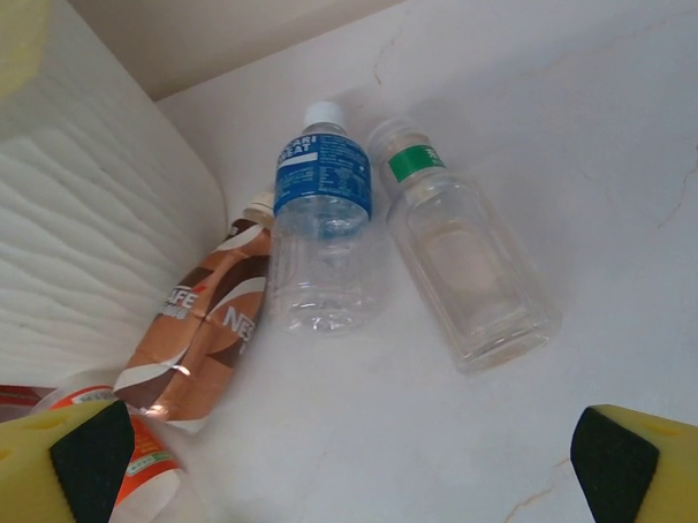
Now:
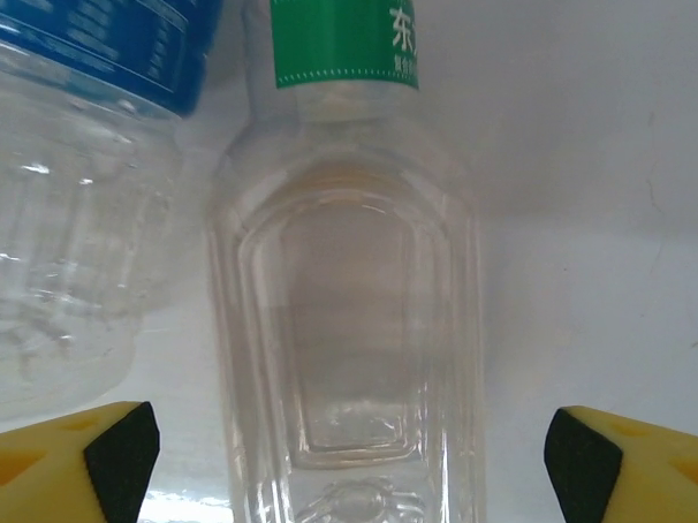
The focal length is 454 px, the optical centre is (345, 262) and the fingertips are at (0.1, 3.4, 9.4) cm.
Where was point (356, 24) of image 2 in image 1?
[416, 157]
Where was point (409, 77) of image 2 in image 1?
[440, 164]
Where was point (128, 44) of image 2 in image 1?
[352, 190]
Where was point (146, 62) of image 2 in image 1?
[357, 195]
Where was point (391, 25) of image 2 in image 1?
[427, 153]
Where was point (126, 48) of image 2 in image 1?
[351, 192]
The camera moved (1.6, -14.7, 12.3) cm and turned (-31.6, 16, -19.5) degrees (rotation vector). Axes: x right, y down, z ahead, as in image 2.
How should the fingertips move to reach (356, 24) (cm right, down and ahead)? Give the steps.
Same point in image 1: (416, 157)
Lens distortion: small
Without the rotation = (416, 157) rotated by (31.6, -16, 19.5) degrees = (383, -154)
Disparity in y = -154 - 24 = -178 px
Pixels from centre = -154 - 262 = -416 px
Depth = (focal length · move down - pixels from centre · move ahead) / disparity = (454 · (-14.7) - (-416) · 12.3) / (-178) = (-6673.8 - (-5116.8)) / (-178) = -1557 / (-178) = 8.7 cm
Right of the camera = (x - centre x) · depth / focal length = (356 - 345) · 8.7 / 454 = 0.2 cm
Down from the camera = (y - centre y) · depth / focal length = (24 - 262) · 8.7 / 454 = -4.6 cm
From the fingertips = (right, down, depth) - fingertips = (0.2, -4.6, 8.7) - (0.1, 3.4, 9.4) = (0.1, -8.0, -0.7) cm
Would closing now pinch that exact spot? no
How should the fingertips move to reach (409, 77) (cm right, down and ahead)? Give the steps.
Same point in image 1: (440, 164)
Lens distortion: small
Without the rotation = (440, 164) rotated by (31.6, -16, 19.5) degrees = (406, -126)
Disparity in y = -126 - 77 = -203 px
Pixels from centre = -126 - 262 = -388 px
Depth = (focal length · move down - pixels from centre · move ahead) / disparity = (454 · (-14.7) - (-388) · 12.3) / (-203) = (-6673.8 - (-4772.4)) / (-203) = -1901.4 / (-203) = 9.4 cm
Right of the camera = (x - centre x) · depth / focal length = (409 - 345) · 9.4 / 454 = 1.3 cm
Down from the camera = (y - centre y) · depth / focal length = (77 - 262) · 9.4 / 454 = -3.8 cm
From the fingertips = (right, down, depth) - fingertips = (1.3, -3.8, 9.4) - (0.1, 3.4, 9.4) = (1.2, -7.2, 0.0) cm
Would closing now pinch that exact spot? no
